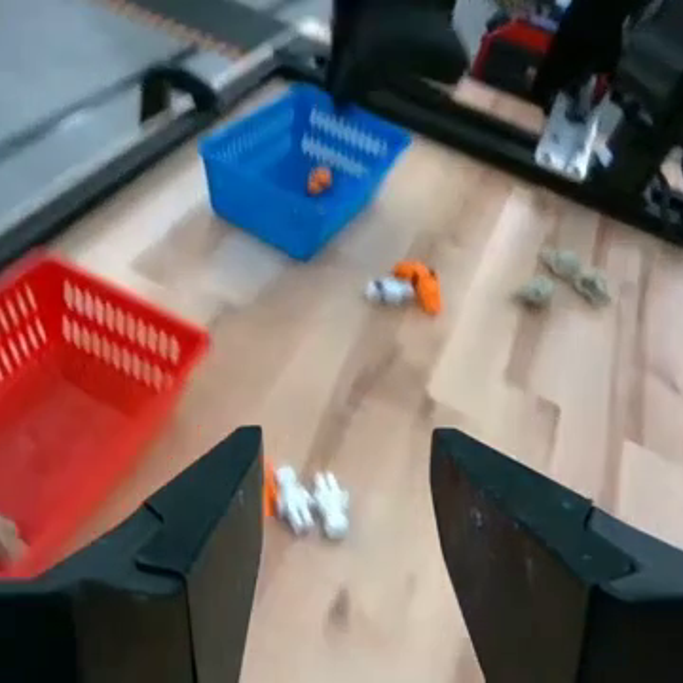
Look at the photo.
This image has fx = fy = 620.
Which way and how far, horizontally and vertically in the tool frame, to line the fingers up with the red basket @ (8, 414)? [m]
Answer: 0.166 meters to the left, 0.093 meters down
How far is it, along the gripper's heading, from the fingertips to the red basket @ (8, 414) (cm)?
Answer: Around 20.3 centimeters
